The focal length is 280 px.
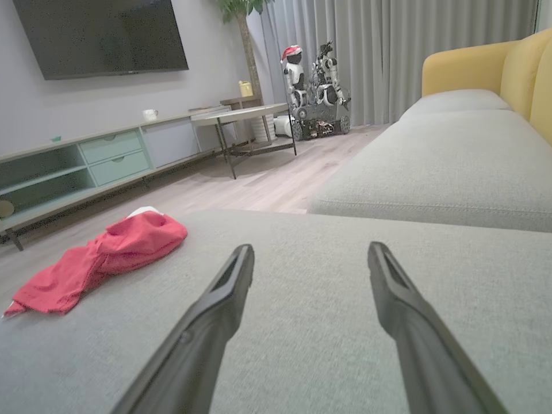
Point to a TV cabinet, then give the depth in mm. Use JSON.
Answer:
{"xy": [70, 167], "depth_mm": 2013}

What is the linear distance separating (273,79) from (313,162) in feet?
7.160

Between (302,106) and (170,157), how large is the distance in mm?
1718

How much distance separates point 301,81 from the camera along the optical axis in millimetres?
3673

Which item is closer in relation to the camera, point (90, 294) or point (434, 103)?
point (90, 294)

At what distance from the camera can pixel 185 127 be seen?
2.592 m

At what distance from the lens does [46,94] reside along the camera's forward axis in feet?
6.562

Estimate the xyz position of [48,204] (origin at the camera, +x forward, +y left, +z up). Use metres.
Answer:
(1.856, 1.387, 0.009)

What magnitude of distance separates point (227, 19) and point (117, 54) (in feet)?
4.847

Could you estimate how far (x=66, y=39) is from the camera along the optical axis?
6.711 ft

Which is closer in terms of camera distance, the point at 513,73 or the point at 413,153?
the point at 413,153

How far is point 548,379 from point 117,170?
2428 mm

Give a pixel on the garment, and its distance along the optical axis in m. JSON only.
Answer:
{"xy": [99, 259], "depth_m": 0.379}

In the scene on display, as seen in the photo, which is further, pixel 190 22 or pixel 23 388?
pixel 190 22

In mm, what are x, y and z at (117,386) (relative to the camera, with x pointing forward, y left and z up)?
(229, 129, -146)

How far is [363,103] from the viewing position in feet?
11.869

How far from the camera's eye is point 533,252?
0.259 meters

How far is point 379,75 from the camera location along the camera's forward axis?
3.406m

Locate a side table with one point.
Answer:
(243,118)

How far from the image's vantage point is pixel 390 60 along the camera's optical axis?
3.295 metres
